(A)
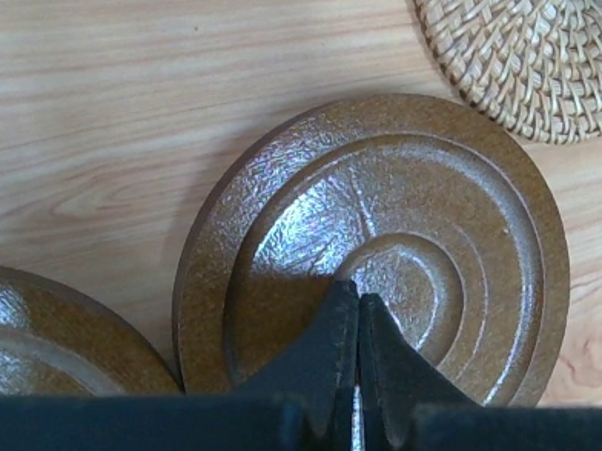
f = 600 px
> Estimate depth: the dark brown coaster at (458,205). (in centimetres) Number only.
15.1
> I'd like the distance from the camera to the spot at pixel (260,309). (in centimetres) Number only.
13.8
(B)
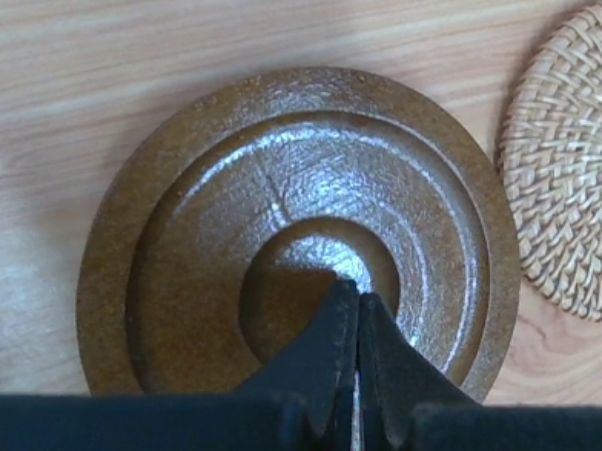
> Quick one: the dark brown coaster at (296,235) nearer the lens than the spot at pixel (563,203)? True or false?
True.
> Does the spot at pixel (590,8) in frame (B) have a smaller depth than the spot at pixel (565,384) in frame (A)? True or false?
True.
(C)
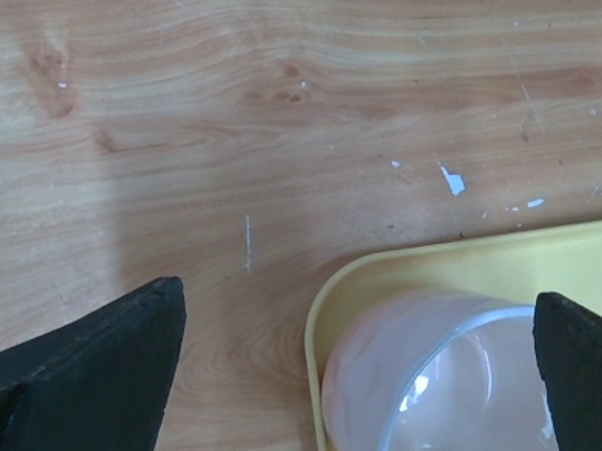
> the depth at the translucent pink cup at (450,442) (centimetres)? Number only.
25.2
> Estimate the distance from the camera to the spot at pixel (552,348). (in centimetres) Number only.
12.9
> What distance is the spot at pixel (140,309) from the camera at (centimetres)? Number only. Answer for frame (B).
13.3
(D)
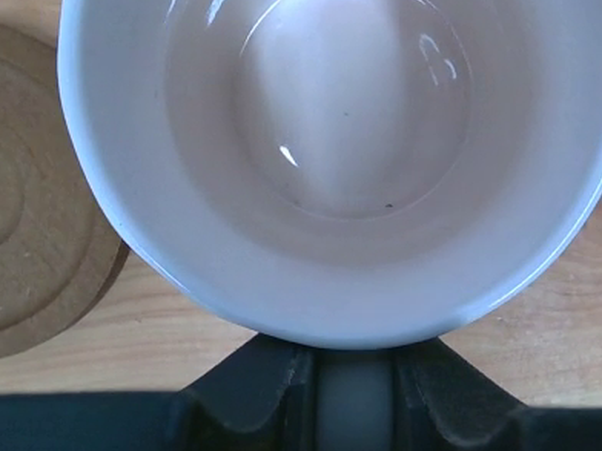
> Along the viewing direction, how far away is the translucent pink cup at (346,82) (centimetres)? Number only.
14.8
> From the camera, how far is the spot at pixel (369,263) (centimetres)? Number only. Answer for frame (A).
14.6
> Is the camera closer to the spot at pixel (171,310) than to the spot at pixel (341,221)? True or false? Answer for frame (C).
True.
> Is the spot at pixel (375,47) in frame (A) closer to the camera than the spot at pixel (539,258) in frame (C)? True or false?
True.
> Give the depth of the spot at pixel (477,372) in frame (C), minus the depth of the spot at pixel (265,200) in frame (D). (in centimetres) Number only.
12.0
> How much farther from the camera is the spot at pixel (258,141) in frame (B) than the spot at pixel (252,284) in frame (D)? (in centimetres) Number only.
3.0
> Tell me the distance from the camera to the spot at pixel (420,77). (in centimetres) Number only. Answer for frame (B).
15.4
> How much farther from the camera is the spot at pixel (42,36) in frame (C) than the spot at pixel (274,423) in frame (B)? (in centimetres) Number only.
19.8
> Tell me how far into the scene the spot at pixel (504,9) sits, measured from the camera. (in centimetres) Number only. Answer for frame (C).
26.6
